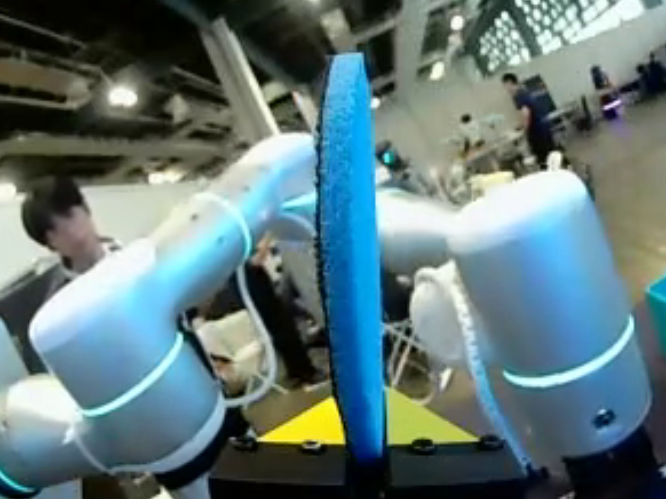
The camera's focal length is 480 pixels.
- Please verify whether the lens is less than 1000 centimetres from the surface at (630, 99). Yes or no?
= Yes
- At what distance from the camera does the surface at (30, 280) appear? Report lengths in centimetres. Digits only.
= 240.3
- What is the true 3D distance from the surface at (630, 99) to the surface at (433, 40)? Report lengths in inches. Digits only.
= 133.7
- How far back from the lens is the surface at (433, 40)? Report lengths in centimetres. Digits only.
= 719.5
